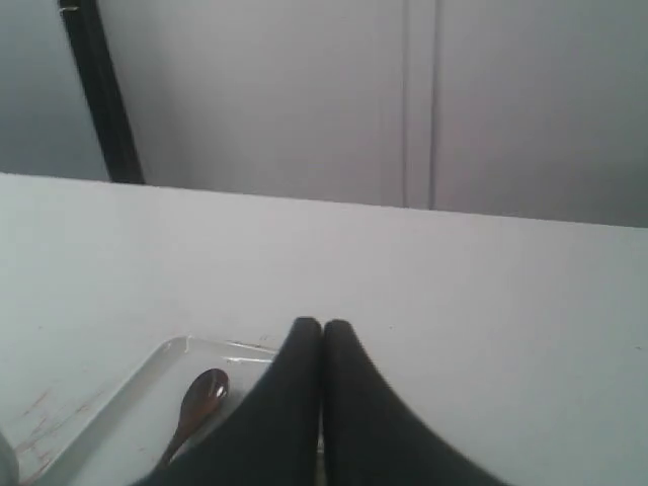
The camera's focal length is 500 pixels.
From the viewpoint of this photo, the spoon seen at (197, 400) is 18 in away.
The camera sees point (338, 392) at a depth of 4 in.
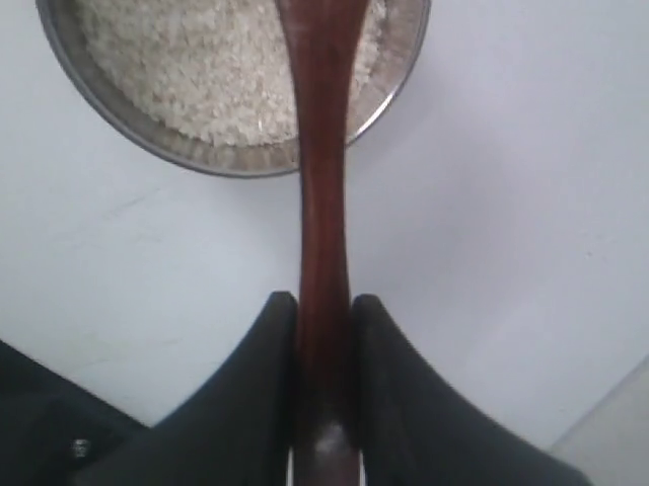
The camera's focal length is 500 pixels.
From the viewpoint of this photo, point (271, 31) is 9 in away.
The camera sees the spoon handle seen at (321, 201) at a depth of 4 in.
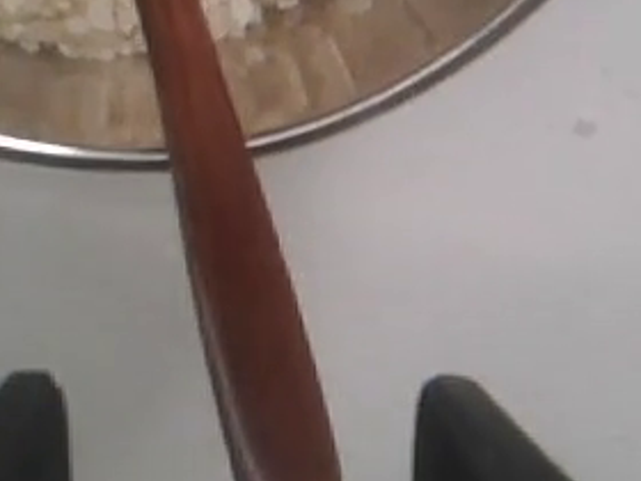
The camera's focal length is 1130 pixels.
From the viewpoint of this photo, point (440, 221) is 10 in away.
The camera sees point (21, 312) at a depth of 10 in.
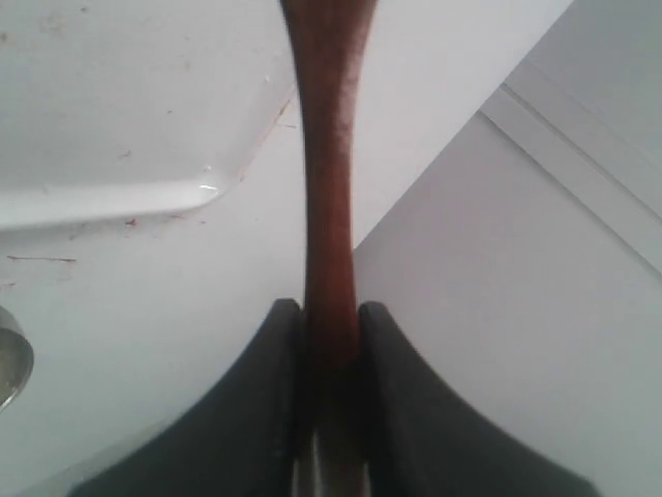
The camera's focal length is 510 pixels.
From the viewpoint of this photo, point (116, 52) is 9 in away.
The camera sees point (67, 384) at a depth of 17 in.
